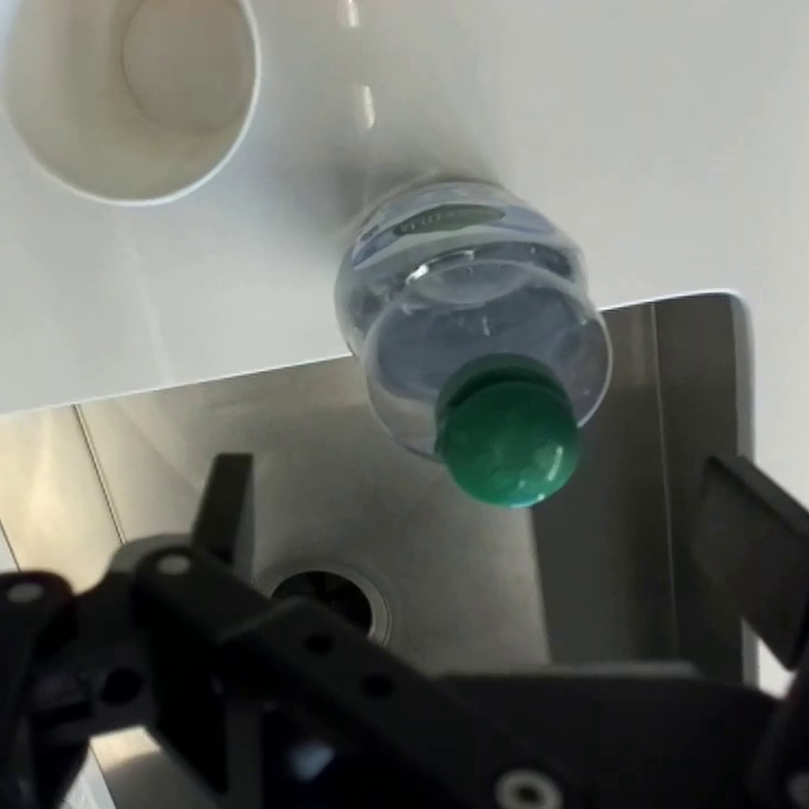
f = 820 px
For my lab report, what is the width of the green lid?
Around 3.0 centimetres

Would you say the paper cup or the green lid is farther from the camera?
The paper cup

